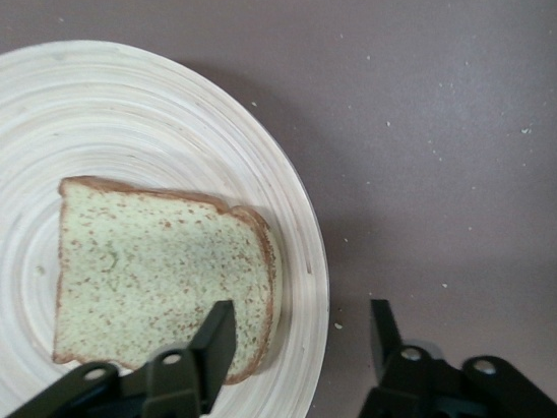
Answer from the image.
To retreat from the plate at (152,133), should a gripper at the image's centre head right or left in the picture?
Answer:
right
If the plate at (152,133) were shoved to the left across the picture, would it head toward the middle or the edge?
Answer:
the edge
